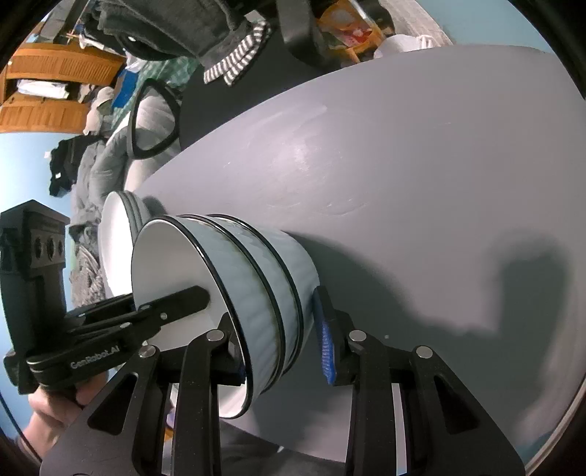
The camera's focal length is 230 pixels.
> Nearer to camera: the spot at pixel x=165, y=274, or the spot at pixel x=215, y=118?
The spot at pixel x=165, y=274
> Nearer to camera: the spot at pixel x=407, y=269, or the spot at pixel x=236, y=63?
The spot at pixel x=407, y=269
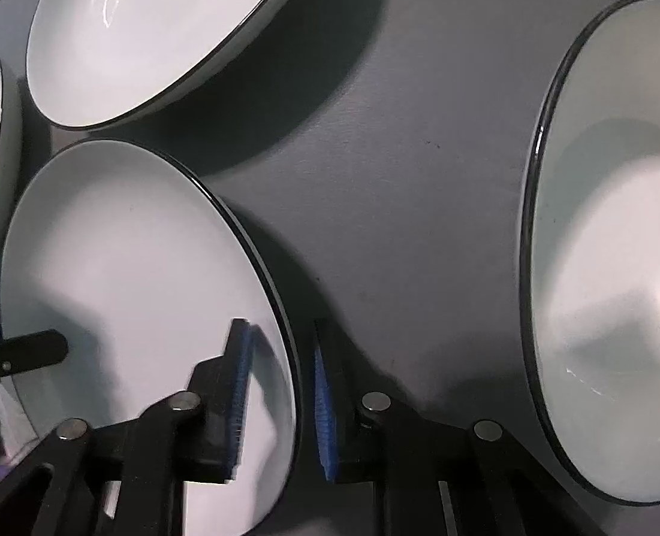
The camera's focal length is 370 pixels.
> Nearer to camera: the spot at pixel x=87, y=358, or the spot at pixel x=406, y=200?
The spot at pixel x=406, y=200
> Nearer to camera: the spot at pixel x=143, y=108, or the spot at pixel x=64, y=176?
The spot at pixel x=143, y=108
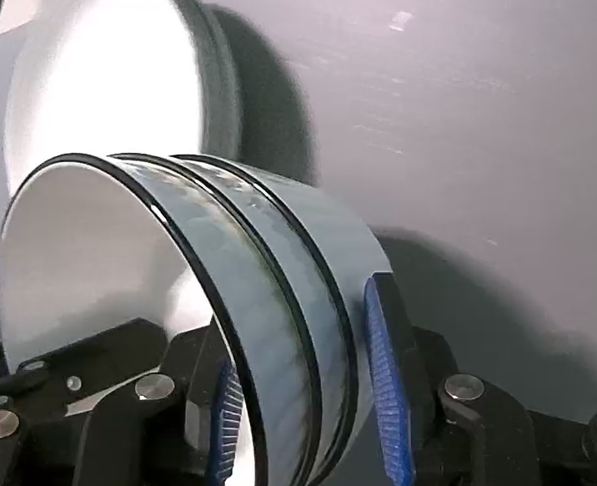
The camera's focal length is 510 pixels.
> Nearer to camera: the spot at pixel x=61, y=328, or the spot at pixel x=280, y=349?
The spot at pixel x=280, y=349
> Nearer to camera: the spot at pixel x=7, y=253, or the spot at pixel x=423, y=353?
The spot at pixel x=423, y=353
